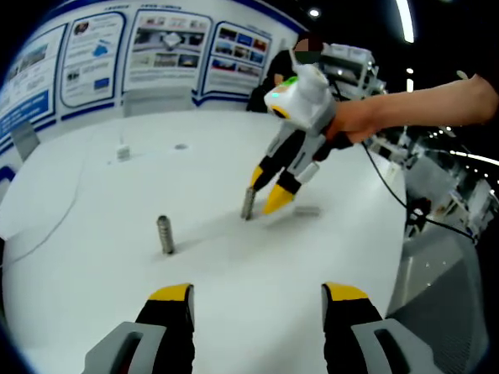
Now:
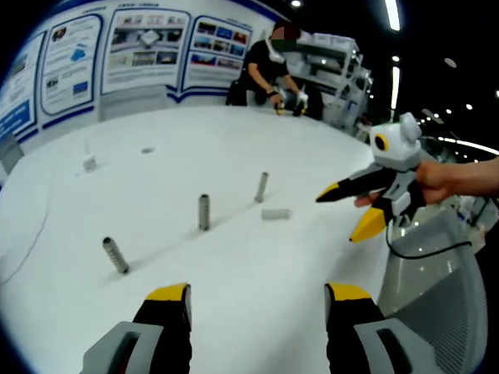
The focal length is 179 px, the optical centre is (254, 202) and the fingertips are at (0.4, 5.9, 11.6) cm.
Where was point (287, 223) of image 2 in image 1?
[318, 220]
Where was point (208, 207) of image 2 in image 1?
[252, 198]
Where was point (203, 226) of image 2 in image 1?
[246, 216]
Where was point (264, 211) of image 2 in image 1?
[297, 207]
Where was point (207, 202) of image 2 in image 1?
[253, 193]
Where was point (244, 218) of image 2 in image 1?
[280, 212]
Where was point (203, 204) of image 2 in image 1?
[249, 195]
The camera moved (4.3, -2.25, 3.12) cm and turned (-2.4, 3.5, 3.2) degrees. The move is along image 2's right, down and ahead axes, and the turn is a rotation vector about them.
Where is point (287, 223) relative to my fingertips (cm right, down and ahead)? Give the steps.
In image 1: (318, 220)
Lens distortion: too large to triangulate
Depth ≈ 30.1 cm
Right of the camera = (x - centre x) · depth / focal length = (287 - 254) · 30.1 / 179 = 5.5 cm
Down from the camera = (y - centre y) · depth / focal length = (223 - 202) · 30.1 / 179 = 3.5 cm
Offset = (right, down, depth) - fingertips = (5.5, 3.5, 30.1) - (0.4, 5.9, 11.6) = (5.1, -2.4, 18.5) cm
If I closed now, would that point be between the fingertips? no
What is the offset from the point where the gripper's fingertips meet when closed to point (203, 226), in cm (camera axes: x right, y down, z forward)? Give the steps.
In image 1: (246, 216)
Lens distortion: small
Corrected for the turn = (246, 216) rotated by (2.4, -3.5, -3.2) degrees = (236, 209)
Disparity in x = 236 - 203 = 33 px
Pixels from centre = 236 - 254 = -18 px
Depth = (focal length · move right - pixels from centre · move ahead) / disparity = (179 · 4.3 - (-18) · 3.12) / 33 = (769.7 - (-56.16)) / 33 = 825.86 / 33 = 25.0 cm
Right of the camera ≈ -7.4 cm
Down from the camera ≈ 3.5 cm
Offset = (right, down, depth) - fingertips = (-7.4, 3.5, 25.0) - (0.4, 5.9, 11.6) = (-7.8, -2.4, 13.4) cm
If I closed now, would that point be between the fingertips? no
